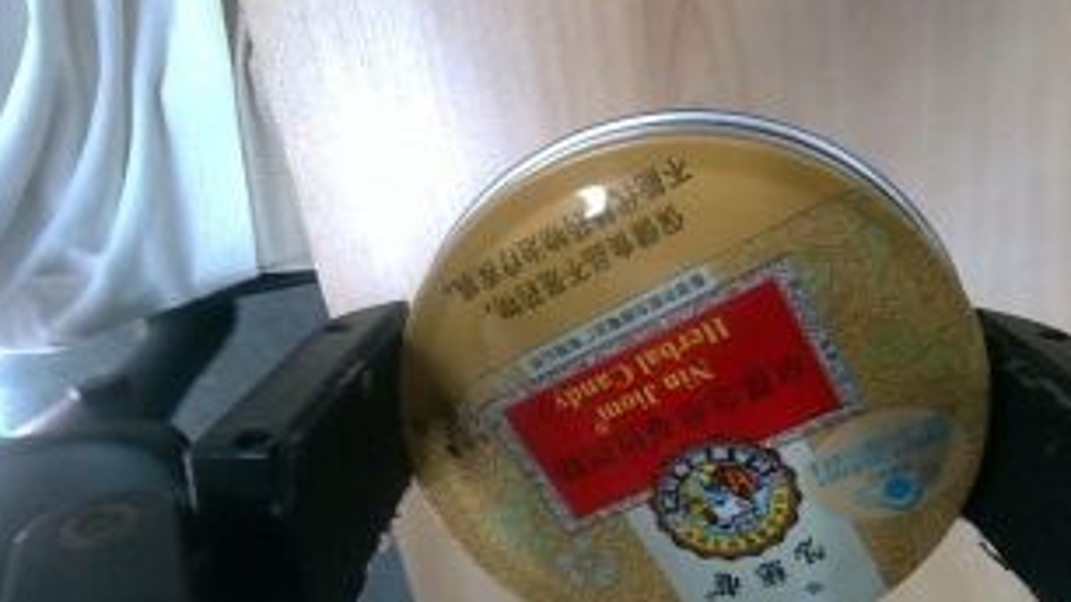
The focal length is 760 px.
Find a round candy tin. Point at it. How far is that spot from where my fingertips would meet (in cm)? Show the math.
Where the fingertips would meet: at (664, 362), depth: about 11.2 cm
Round candy tin: at (694, 358), depth: about 8.1 cm
Forward = object depth - fingertip depth = 8.1 - 11.2 = -3.1 cm
Right of the fingertips: about 0.1 cm
Down from the fingertips: about -0.2 cm
Straight-line distance = sqrt(forward^2 + right^2 + down^2) = sqrt((-3.1)^2 + 0.1^2 + (-0.2)^2) = 3.1 cm
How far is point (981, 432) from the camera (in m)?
0.083
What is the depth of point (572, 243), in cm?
7.8
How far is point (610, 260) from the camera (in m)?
0.078
